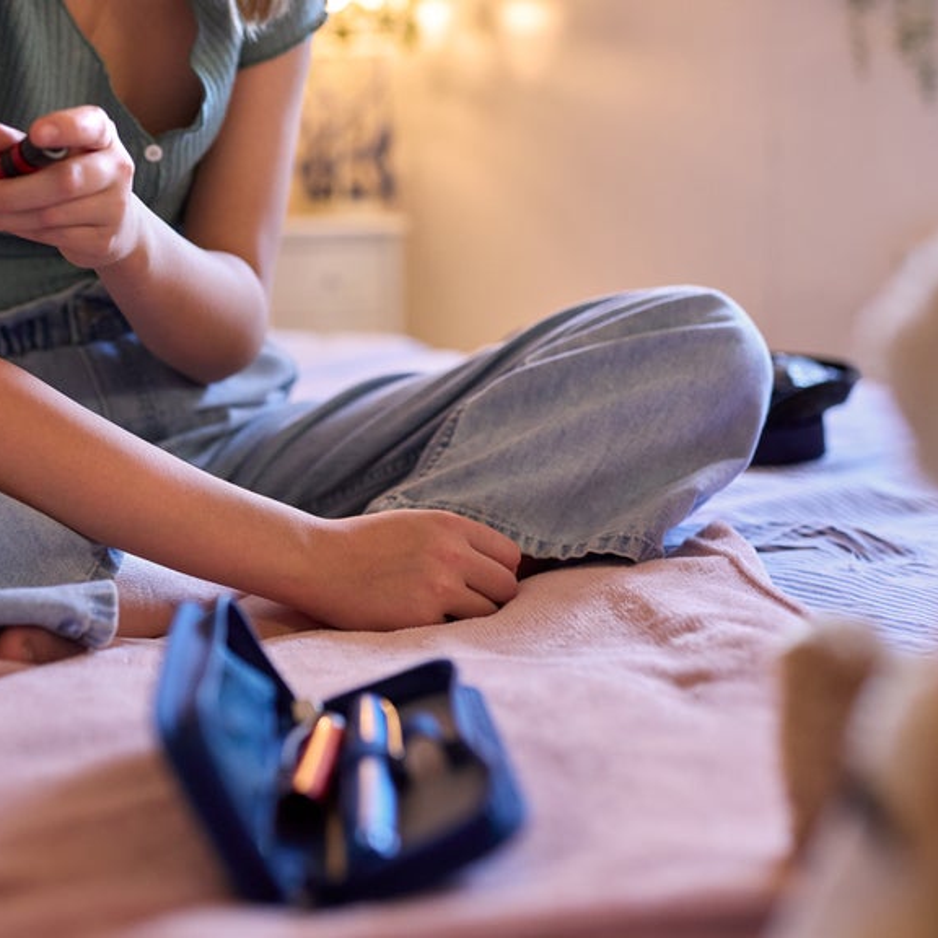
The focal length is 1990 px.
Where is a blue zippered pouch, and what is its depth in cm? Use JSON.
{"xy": [329, 767], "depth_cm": 97.6}
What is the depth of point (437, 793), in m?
0.962
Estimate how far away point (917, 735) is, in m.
0.813
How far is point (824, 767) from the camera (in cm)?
91.8
